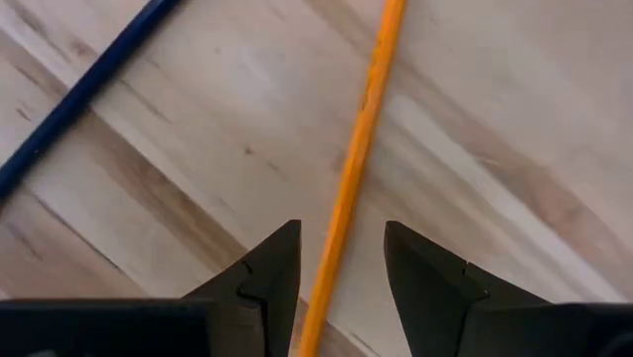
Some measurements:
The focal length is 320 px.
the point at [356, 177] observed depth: 5.0in.
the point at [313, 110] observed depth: 5.1in.
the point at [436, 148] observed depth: 5.1in.
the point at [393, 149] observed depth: 5.1in.
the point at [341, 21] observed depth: 5.0in.
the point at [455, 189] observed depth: 5.1in.
